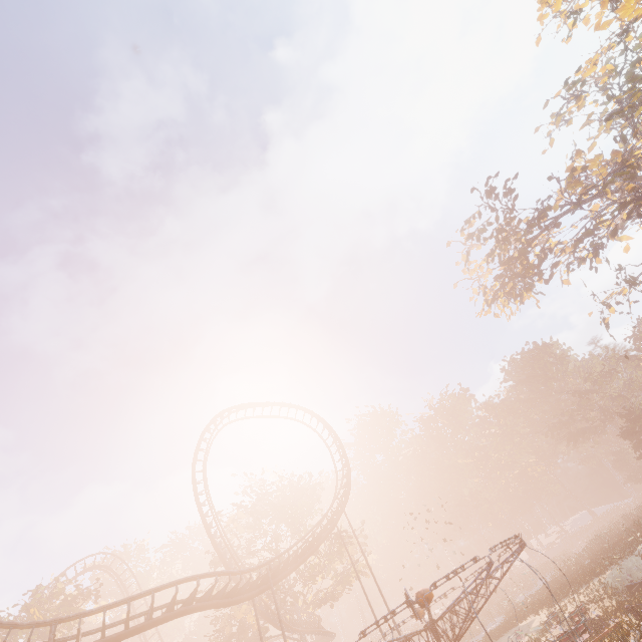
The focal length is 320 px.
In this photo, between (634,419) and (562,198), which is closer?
(562,198)

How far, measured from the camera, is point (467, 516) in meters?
56.8

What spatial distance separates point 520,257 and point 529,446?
179ft

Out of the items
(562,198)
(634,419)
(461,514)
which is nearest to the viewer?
(562,198)

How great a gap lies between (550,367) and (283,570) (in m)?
56.7

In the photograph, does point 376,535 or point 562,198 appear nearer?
point 562,198

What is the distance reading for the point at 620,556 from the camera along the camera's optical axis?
69.6ft

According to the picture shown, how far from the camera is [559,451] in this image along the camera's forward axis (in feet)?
243

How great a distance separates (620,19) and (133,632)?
48949 millimetres

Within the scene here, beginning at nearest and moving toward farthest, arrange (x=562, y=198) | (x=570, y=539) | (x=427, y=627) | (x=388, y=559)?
1. (x=427, y=627)
2. (x=562, y=198)
3. (x=388, y=559)
4. (x=570, y=539)

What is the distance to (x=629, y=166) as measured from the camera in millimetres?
20844

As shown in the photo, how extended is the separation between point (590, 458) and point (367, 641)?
56.7 metres

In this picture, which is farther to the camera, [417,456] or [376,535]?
[417,456]

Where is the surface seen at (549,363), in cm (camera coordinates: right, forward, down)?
(4026, 5662, 752)

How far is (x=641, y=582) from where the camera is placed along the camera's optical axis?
17.3 m

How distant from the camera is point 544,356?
5991cm

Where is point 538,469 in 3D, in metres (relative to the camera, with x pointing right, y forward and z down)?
(51.29, 75.81, 35.18)

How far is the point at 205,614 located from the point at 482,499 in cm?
5152

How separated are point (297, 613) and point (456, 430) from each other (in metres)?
51.8

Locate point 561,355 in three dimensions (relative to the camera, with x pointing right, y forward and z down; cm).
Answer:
(4287, 5728, 618)

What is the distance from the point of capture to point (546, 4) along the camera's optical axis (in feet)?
99.7

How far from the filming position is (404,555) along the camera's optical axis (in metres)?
63.6

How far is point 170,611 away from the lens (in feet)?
49.9
